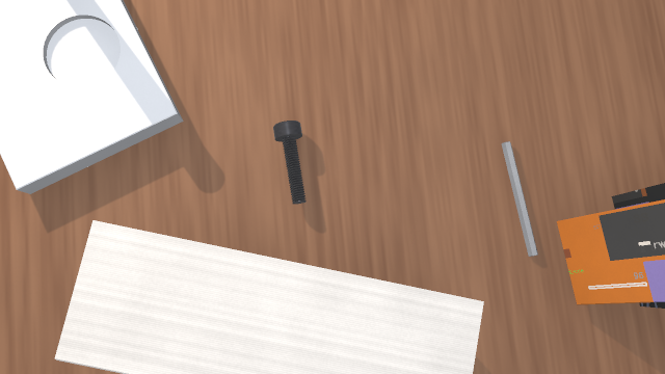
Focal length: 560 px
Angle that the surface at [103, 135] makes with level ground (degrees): 0
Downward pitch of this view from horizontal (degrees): 81
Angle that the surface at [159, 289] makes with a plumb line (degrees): 90
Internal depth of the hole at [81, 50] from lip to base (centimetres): 0.4
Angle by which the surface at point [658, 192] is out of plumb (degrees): 0
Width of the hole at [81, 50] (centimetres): 4.1
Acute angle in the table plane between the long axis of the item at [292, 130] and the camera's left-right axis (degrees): 80
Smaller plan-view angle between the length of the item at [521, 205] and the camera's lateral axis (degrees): 79
